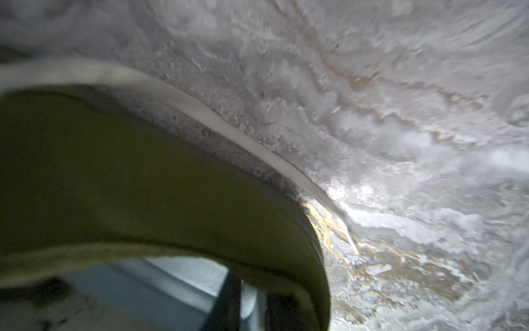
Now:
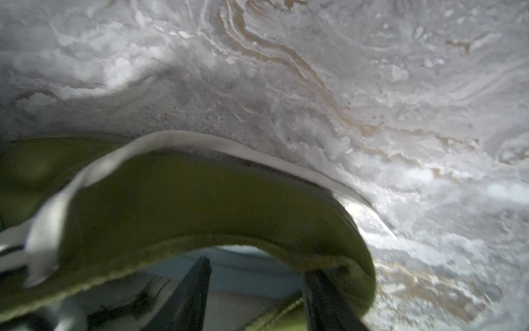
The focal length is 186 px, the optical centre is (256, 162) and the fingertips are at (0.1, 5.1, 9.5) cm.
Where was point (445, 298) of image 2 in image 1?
[432, 278]
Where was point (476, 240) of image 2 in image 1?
[471, 215]
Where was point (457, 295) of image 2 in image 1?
[445, 275]
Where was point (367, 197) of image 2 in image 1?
[355, 168]
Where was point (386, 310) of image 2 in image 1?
[369, 293]
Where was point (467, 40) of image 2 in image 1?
out of view
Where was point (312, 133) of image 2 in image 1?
[291, 86]
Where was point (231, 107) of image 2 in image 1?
[187, 50]
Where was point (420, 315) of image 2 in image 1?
[404, 297]
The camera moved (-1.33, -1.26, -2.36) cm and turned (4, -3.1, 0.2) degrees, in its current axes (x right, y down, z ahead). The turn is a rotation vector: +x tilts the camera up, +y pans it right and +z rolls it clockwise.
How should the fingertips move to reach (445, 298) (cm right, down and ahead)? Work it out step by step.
In image 1: (432, 278)
Lens distortion: small
With the camera's turn undone = (432, 278) rotated by (-4, 3.1, -0.2) degrees = (462, 304)
Disparity in x = 462 − 445 = 17 px
Pixels from centre = 462 − 256 = 206 px
Depth = (focal length × move right − pixels from centre × move ahead) / disparity = (186 × (-1.33) − 206 × (-2.36)) / 17 = (-247.38 − (-486.16)) / 17 = 238.78 / 17 = 14.0 cm
Right of the camera ≈ 14.3 cm
Down from the camera ≈ 9.6 cm
From the fingertips = (right, down, depth) − fingertips = (14.3, 9.6, 14.0) − (0.1, 5.1, 9.5) = (14.2, 4.5, 4.5) cm
Between the fingers? no
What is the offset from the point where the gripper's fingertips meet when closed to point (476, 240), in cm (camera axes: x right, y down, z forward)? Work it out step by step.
In image 1: (471, 215)
Lens distortion: small
With the camera's turn undone = (471, 215) rotated by (-4, 3.1, -0.2) degrees = (502, 233)
Disparity in x = 502 − 476 = 26 px
Pixels from centre = 502 − 256 = 246 px
Depth = (focal length × move right − pixels from centre × move ahead) / disparity = (186 × (-1.33) − 246 × (-2.36)) / 26 = (-247.38 − (-580.56)) / 26 = 333.18 / 26 = 12.8 cm
Right of the camera ≈ 15.2 cm
Down from the camera ≈ 5.1 cm
From the fingertips = (right, down, depth) − fingertips = (15.2, 5.1, 12.8) − (0.1, 5.1, 9.5) = (15.1, 0.0, 3.3) cm
Between the fingers? no
